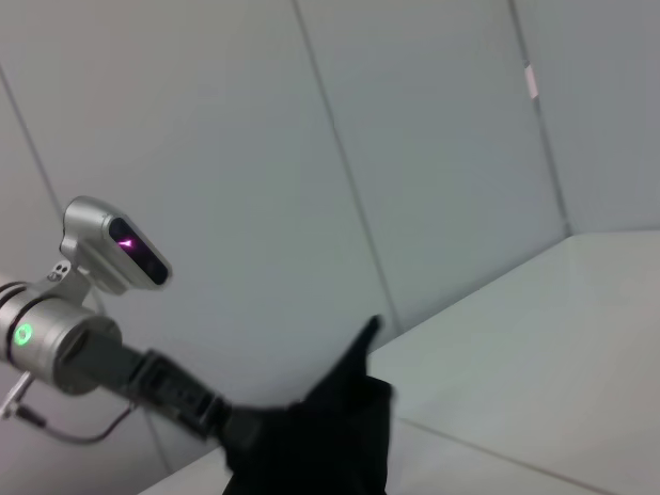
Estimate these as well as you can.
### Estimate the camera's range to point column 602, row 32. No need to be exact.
0.97 meters

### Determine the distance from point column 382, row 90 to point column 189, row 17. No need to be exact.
0.30 meters

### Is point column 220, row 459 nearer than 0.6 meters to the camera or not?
no

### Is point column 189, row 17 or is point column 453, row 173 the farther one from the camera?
point column 453, row 173

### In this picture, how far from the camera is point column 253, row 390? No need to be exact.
0.94 meters

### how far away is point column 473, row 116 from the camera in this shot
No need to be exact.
1.07 meters

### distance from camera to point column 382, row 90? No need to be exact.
0.99 meters

